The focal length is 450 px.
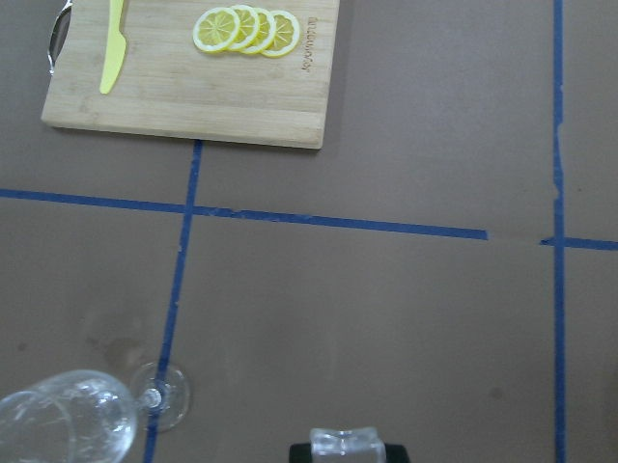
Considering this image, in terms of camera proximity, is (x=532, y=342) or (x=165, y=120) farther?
(x=165, y=120)

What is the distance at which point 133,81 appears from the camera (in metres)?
0.52

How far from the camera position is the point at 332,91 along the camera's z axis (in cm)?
51.6

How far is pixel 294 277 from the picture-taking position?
0.47m

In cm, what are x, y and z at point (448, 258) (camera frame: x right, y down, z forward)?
(14.4, 3.0, 46.6)

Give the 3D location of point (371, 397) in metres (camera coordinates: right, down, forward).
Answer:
(0.061, 0.167, 0.444)

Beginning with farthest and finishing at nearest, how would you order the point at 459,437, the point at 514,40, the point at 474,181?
the point at 514,40 → the point at 474,181 → the point at 459,437

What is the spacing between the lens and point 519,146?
1.589ft

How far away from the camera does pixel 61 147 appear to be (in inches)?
20.84

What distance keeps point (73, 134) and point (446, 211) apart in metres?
0.44

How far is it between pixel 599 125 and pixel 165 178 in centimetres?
48.2

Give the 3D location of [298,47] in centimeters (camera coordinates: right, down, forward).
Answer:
(-1.3, -20.9, 51.1)

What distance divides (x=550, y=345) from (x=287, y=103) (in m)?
0.37

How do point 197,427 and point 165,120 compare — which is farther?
point 165,120

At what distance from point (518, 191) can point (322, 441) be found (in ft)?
1.25

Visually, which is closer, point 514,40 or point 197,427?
point 197,427

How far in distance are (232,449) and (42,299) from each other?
0.865 feet

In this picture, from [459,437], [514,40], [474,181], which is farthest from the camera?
[514,40]

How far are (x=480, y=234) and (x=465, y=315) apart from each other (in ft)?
0.28

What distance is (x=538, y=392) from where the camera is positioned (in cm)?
43.3

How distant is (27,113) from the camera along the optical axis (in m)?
0.54

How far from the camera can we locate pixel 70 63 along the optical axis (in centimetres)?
53.2

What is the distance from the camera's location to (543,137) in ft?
1.59
